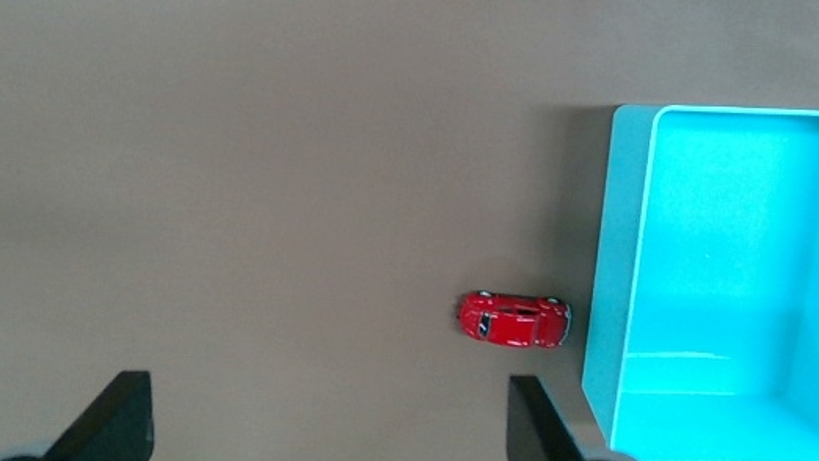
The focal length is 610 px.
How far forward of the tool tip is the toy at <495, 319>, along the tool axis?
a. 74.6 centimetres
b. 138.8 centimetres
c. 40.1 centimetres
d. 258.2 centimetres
c.
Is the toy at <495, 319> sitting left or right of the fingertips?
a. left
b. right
b.
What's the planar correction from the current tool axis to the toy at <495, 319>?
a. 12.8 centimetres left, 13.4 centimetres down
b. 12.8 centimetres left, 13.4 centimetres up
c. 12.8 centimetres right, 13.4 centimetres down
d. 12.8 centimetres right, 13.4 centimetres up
c.
